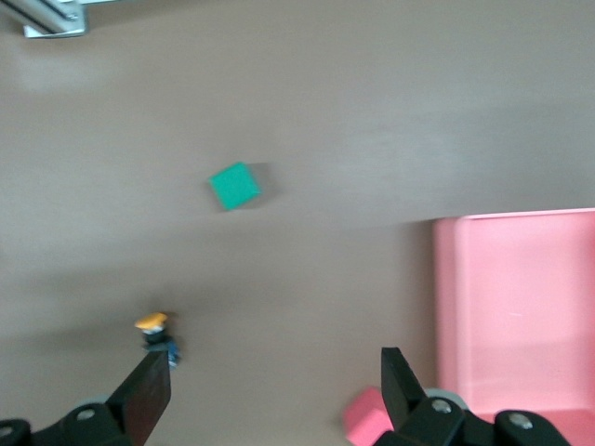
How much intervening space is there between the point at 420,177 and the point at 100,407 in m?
0.484

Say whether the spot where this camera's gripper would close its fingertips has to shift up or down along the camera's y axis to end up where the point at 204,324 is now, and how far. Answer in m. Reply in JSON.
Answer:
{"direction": "down", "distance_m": 0.092}

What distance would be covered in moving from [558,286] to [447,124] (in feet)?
0.940

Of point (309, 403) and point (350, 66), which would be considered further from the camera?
point (309, 403)

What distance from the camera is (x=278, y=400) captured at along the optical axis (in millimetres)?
548

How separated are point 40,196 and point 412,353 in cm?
60.2

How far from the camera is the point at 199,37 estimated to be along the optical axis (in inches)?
19.91

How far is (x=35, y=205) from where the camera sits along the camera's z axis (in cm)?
53.2

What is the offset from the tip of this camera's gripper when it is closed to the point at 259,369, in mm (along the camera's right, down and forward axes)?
(-50, 160, 381)

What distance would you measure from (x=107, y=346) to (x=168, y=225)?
0.699 ft

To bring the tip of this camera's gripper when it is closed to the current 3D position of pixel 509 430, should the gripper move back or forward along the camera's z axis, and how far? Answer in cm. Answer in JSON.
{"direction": "back", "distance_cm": 7.2}

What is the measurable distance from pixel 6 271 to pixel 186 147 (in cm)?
33.8

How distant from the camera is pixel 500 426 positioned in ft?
0.313

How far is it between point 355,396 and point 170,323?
0.301 m

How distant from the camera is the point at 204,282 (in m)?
0.536

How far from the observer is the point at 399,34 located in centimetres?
49.8

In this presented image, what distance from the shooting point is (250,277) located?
533 mm

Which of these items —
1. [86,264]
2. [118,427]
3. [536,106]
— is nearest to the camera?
[118,427]

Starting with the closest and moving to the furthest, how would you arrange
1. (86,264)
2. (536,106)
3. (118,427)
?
(118,427), (536,106), (86,264)

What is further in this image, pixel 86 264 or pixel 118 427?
pixel 86 264

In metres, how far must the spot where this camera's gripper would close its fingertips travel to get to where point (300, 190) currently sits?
0.373

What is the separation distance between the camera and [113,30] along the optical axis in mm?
508

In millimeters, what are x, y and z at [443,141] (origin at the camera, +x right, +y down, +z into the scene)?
(205, -118, 509)

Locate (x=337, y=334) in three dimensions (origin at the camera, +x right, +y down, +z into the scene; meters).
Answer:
(0.056, 0.165, 0.536)

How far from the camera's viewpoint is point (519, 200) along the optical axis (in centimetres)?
51.2

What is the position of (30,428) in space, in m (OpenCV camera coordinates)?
(-0.077, 0.058, 0.102)

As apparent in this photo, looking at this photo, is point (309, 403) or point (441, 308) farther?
point (309, 403)
